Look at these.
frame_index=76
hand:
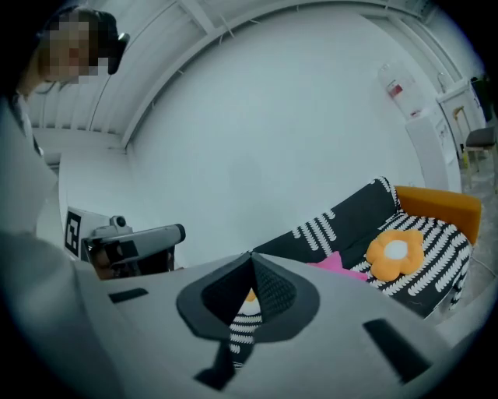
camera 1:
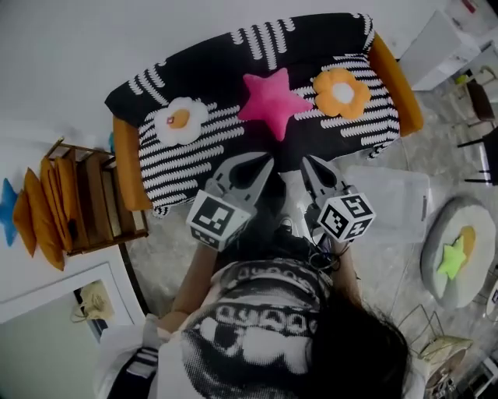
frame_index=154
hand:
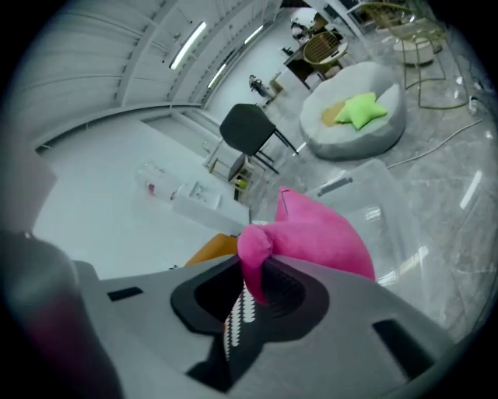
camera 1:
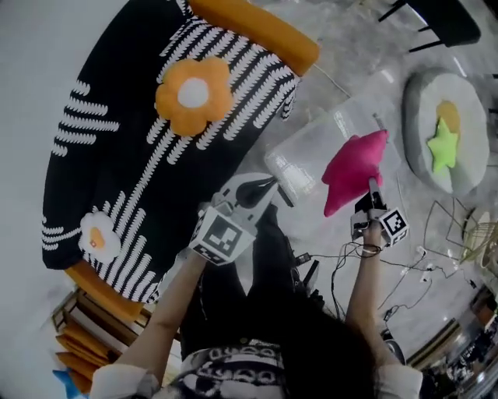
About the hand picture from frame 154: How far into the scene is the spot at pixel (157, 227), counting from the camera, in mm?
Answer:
around 912 mm
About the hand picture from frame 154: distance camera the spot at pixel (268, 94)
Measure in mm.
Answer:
around 3763 mm
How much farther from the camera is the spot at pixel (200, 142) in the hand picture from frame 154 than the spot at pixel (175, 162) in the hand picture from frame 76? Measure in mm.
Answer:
1830 mm
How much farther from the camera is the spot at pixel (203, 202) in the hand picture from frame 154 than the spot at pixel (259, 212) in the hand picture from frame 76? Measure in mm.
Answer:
218 mm
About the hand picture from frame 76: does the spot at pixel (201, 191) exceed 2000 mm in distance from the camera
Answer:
no
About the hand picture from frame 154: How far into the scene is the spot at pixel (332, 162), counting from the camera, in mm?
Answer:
around 836 mm
